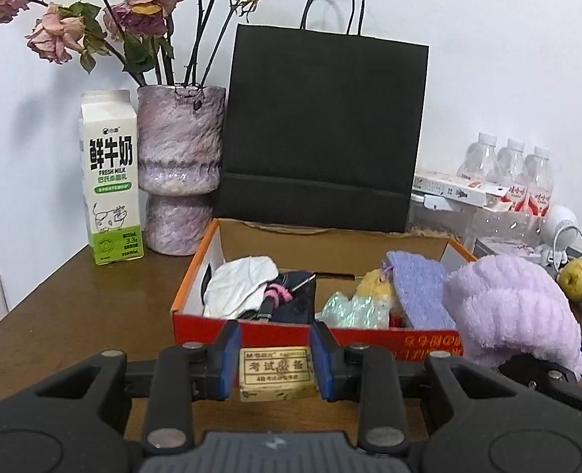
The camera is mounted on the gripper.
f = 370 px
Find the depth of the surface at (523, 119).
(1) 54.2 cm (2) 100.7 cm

1

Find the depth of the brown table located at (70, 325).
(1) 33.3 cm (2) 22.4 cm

1

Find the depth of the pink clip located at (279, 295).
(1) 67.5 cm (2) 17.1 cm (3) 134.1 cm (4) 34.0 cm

4

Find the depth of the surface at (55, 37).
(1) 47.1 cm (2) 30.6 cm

2

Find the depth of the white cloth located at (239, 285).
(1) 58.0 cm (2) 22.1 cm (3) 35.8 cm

3

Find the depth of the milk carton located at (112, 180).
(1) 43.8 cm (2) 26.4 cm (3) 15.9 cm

1

